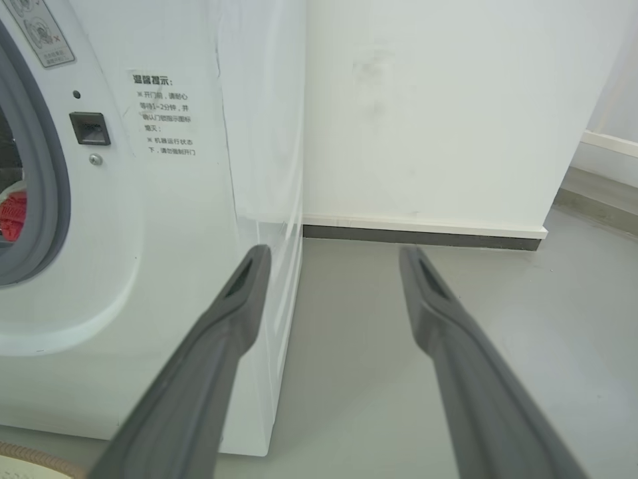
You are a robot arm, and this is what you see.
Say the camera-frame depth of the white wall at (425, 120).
I'd say 77.2 cm.
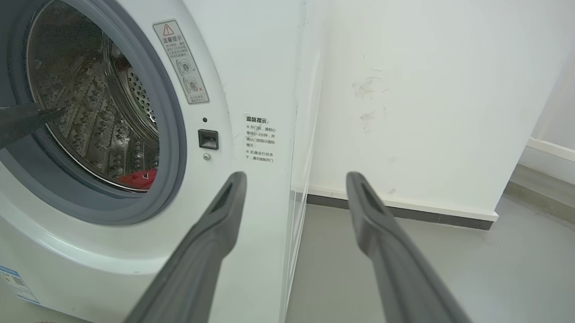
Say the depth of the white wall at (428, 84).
I'd say 75.9 cm.
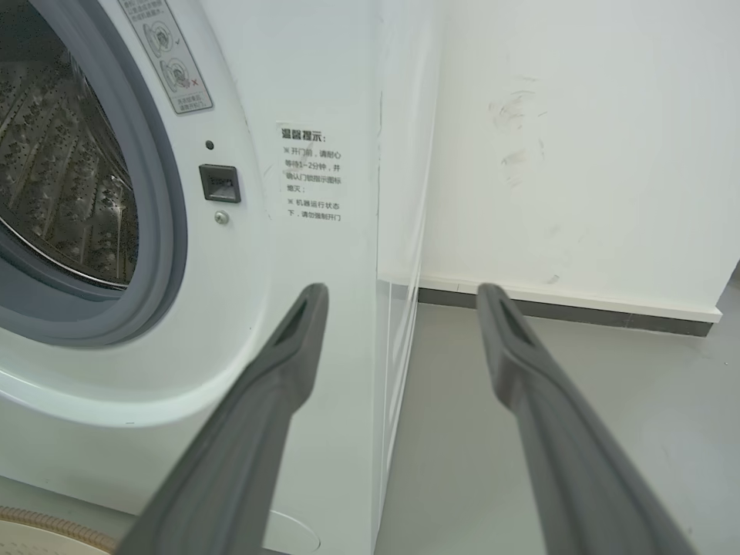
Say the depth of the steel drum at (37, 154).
I'd say 57.3 cm.
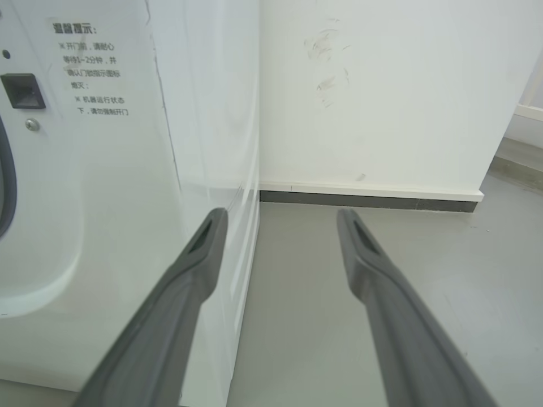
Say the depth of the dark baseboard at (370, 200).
I'd say 88.0 cm.
